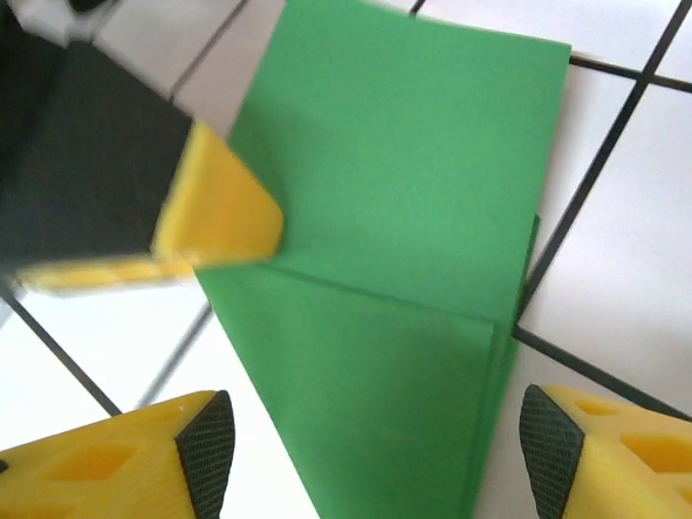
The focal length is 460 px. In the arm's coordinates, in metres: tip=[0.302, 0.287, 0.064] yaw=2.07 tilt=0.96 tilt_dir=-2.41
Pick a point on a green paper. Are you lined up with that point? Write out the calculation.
Green paper: at (395, 131)
Where the gripper would land if lowered straight down: (422, 429)
Error right in the image ≈ 0.000 m
Error up in the image ≈ 0.094 m
Image right, in the arm's axes = (cos(yaw), sin(yaw)) = (cos(2.07), sin(2.07)) = (-0.479, 0.878)
Image up, in the arm's axes = (-sin(yaw), cos(yaw)) = (-0.878, -0.479)
Move = error right × image right + error up × image up = 0.000 × (-0.479, 0.878) + 0.094 × (-0.878, -0.479) = (-0.083, -0.045) m
Target = tip + move = (0.302, 0.287) + (-0.083, -0.045) = (0.219, 0.242) m
Distance to move = √((-0.083)² + (-0.045)²) = 0.094 m
Lined up (within 0.02 m)? 0.094 ≥ 0.02, so no
